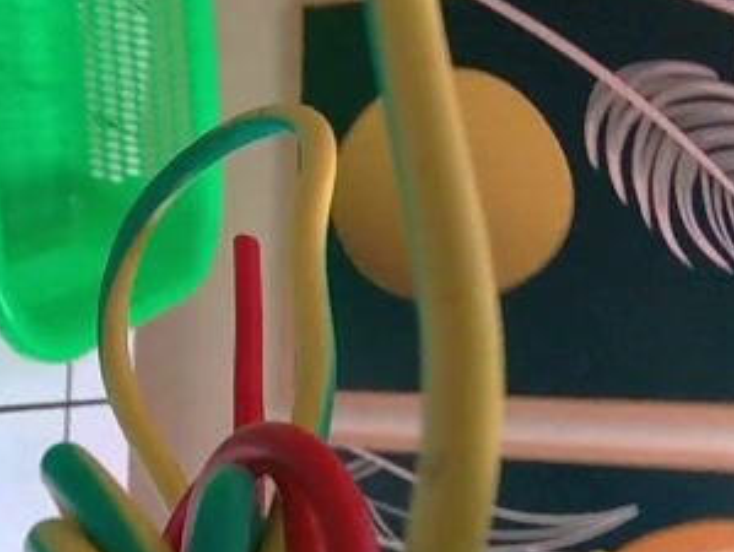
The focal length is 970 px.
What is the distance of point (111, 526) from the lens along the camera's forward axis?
76 mm

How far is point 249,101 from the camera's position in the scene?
78.5 centimetres

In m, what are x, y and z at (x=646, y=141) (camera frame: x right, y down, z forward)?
(0.194, -0.096, 0.715)

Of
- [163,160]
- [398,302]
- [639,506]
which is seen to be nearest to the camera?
[163,160]

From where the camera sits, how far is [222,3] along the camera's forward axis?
2.615 ft

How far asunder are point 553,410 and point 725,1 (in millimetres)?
311

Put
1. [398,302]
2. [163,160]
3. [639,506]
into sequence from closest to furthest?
[163,160]
[639,506]
[398,302]

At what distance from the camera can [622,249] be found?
71.3 cm

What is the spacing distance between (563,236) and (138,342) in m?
0.337

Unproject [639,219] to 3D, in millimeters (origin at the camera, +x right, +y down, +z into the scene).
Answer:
(188, -40, 712)

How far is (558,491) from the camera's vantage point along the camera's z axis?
709 mm

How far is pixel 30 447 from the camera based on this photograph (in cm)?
58.4

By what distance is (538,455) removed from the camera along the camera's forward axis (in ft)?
2.343

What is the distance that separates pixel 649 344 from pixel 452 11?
286 millimetres

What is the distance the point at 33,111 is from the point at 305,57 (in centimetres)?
26.6

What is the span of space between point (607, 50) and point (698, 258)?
0.162 metres

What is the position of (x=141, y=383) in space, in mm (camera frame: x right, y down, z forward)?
(-183, 87, 770)

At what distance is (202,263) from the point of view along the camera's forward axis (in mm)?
610

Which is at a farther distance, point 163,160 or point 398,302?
point 398,302

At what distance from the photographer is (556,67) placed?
734mm

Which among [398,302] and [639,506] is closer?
[639,506]

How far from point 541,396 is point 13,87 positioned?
1.376 feet

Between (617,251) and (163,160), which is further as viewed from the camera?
(617,251)
